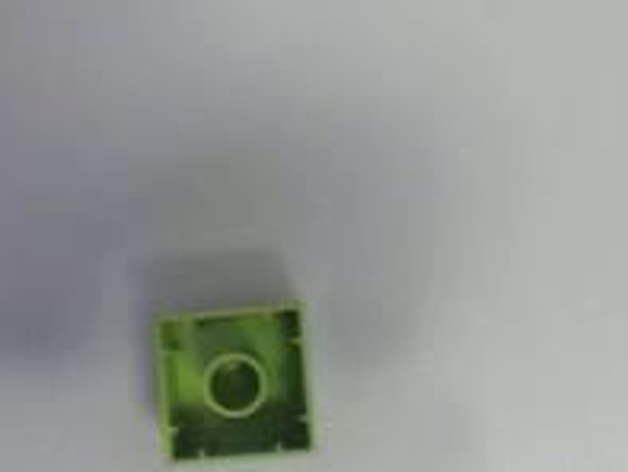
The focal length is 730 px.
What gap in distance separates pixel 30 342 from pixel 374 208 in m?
0.090

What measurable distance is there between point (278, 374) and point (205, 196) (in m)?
0.046

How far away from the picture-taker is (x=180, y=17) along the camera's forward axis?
17.8cm

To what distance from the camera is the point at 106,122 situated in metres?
0.174

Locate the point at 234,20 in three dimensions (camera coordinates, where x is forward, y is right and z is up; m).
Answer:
(0.179, -0.020, 0.055)

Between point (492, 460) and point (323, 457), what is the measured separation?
1.62 inches

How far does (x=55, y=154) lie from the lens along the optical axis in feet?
0.567

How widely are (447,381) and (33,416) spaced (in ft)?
0.332

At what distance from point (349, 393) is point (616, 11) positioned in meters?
0.127

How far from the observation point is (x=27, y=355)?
6.53 inches

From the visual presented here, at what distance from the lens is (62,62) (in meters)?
0.176

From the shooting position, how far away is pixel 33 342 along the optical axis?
166mm

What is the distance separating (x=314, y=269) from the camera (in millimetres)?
171

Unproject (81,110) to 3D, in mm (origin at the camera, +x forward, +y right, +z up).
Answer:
(174, -58, 33)

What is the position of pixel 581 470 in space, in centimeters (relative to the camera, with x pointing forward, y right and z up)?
(16.6, 6.7, -5.8)

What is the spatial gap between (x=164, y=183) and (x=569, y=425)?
4.55 inches

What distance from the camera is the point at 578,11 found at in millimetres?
182

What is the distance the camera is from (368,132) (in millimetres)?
175
